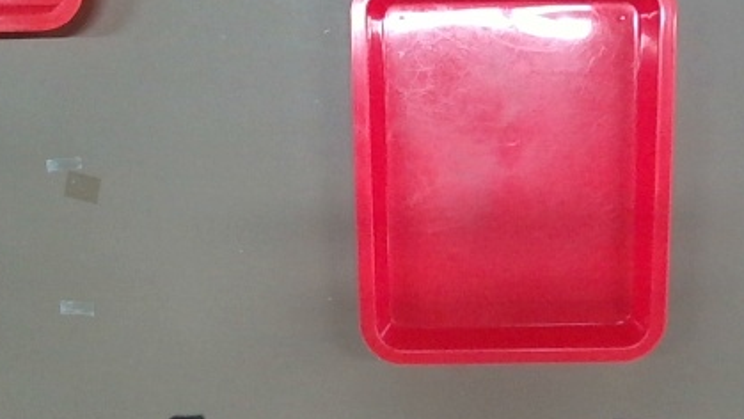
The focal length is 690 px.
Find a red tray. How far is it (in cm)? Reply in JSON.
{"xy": [514, 89], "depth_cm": 59.1}
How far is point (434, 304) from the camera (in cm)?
61.9
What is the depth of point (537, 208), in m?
0.606
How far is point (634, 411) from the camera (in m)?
0.634
